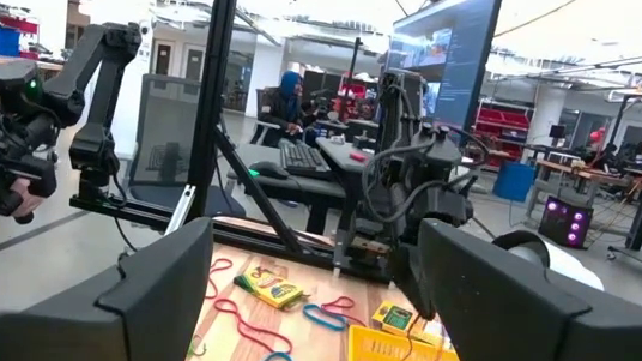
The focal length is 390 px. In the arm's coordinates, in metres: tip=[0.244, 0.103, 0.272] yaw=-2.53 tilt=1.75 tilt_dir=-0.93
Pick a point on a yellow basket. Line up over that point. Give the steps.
Yellow basket: at (379, 349)
Spot straight below the gripper: below the picture
Error right in the picture ~ 0.160 m
Error up in the picture ~ 0.335 m
Picture right, in the arm's axes = (cos(yaw), sin(yaw)) = (cos(-2.53), sin(-2.53)) = (-0.819, -0.574)
Picture up, in the arm's axes = (-sin(yaw), cos(yaw)) = (0.574, -0.819)
Move = error right * picture right + error up * picture up = 0.160 * (-0.819, -0.574) + 0.335 * (0.574, -0.819) = (0.061, -0.366) m
Goal = tip + move = (0.244, 0.103) + (0.061, -0.366) = (0.305, -0.263) m
Length of the move = sqrt(0.061**2 + (-0.366)**2) = 0.371 m
Lined up to begin with (within 0.02 m)? 0.371 >= 0.02, so no
